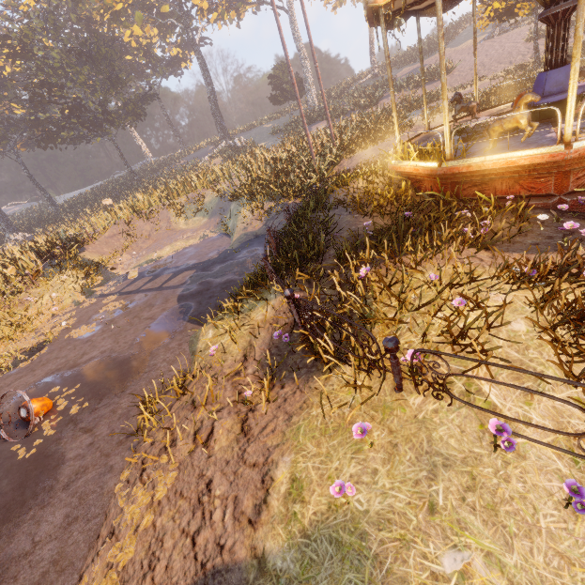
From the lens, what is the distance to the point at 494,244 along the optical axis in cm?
528

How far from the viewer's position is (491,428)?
2.54 m

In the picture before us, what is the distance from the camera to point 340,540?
2564mm

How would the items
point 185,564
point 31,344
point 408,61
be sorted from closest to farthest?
point 185,564
point 31,344
point 408,61

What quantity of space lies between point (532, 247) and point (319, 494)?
506 centimetres

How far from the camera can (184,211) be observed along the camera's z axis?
18612mm

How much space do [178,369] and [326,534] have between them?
4.56m

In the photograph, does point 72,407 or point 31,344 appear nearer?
point 72,407

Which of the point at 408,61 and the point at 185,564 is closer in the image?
the point at 185,564

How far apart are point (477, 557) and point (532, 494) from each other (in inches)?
26.2

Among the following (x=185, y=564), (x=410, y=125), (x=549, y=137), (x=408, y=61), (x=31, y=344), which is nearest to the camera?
(x=185, y=564)

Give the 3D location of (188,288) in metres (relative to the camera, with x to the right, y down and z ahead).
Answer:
(-3.55, -0.13, 10.16)

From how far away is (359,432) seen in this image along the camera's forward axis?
290 cm

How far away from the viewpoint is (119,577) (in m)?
3.18

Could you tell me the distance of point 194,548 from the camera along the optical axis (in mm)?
3144

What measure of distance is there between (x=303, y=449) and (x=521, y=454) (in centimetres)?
205

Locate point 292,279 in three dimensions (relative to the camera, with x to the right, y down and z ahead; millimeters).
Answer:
(-7, -282, 6375)

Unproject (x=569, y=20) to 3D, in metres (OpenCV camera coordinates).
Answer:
(6.07, -5.98, 6.65)

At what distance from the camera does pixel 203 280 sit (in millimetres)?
10400

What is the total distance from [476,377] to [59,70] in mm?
45418

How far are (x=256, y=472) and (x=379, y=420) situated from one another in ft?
5.19

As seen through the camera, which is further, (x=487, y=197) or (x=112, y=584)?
(x=487, y=197)

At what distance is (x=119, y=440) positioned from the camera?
5052 millimetres
